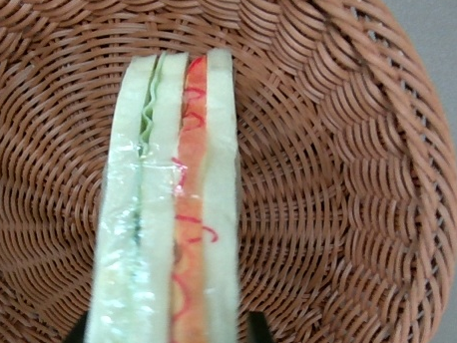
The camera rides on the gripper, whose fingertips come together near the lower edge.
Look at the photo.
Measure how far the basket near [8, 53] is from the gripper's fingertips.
0.161 m
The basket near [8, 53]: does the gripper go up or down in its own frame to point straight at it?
up
